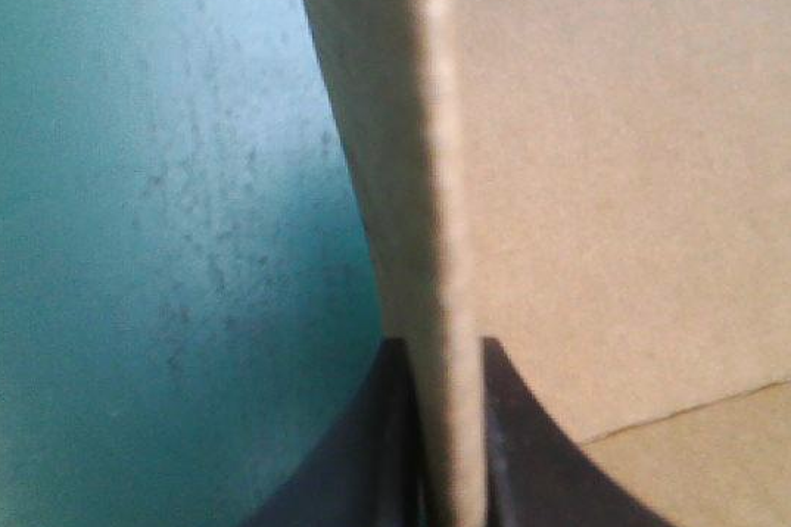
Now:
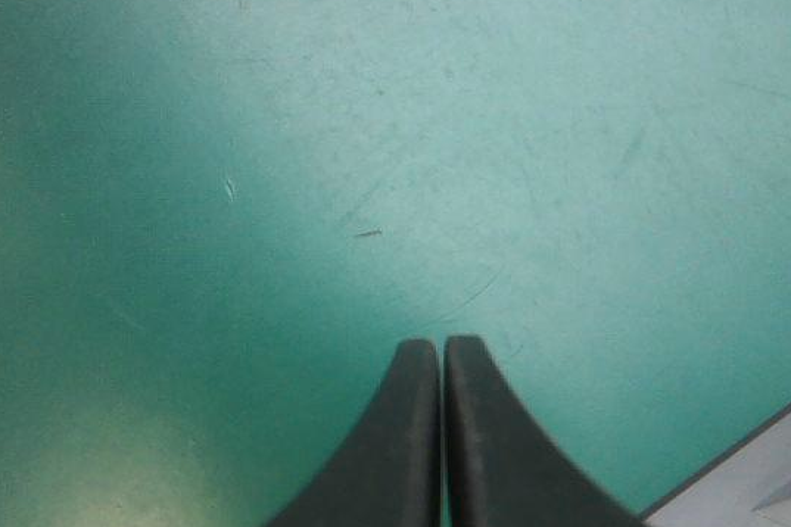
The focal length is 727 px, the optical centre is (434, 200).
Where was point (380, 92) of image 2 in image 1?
out of view
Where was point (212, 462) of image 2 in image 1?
out of view
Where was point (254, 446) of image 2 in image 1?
out of view
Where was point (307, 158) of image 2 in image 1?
out of view
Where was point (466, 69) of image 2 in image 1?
out of view
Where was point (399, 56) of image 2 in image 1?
out of view
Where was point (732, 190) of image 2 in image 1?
out of view
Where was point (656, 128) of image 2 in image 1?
out of view
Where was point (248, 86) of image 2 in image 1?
out of view
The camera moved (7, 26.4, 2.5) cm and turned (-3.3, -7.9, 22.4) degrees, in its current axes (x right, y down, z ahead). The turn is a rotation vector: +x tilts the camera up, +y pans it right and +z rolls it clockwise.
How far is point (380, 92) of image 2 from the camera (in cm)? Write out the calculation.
Same point in image 1: out of view, so can't triangulate
Estimated depth ≈ 26.5 cm
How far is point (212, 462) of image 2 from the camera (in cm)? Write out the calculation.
Same point in image 1: out of view, so can't triangulate
Estimated depth ≈ 24.1 cm
